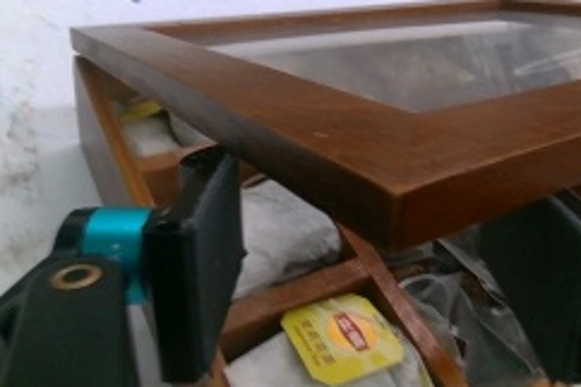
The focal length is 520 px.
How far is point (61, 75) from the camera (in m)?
0.276
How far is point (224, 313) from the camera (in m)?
0.090
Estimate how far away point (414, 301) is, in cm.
17.7
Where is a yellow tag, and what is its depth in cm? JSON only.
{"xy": [344, 340], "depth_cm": 15.7}
